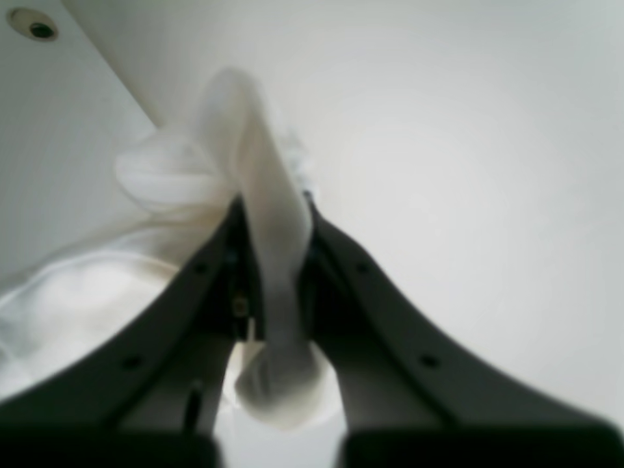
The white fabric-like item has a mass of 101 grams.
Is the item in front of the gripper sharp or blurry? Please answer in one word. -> Blurry
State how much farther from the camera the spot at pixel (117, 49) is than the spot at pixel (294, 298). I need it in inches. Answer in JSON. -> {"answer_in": 20.6}
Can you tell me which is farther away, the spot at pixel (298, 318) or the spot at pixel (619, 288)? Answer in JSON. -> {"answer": "spot at pixel (619, 288)"}
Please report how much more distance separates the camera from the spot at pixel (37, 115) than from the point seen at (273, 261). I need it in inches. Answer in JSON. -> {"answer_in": 14.8}
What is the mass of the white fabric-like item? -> 101 grams
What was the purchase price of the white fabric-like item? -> The photo does not show that.
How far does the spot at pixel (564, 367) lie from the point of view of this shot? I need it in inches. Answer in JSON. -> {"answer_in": 19.4}
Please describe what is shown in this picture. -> A dark gripper is in front of a crumpled, white, fabric-like item, with plain pale surfaces in the background.
